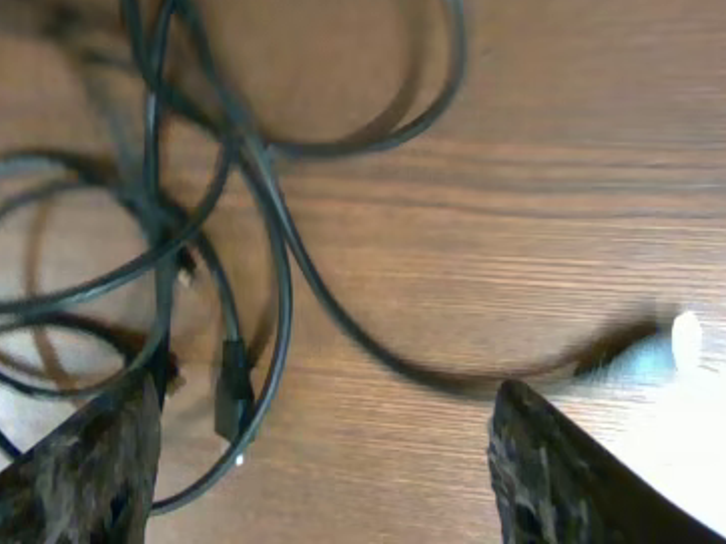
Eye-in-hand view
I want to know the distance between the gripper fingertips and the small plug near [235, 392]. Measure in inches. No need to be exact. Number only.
8
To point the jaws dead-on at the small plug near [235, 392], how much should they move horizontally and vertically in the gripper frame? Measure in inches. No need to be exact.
left: 2 and down: 5
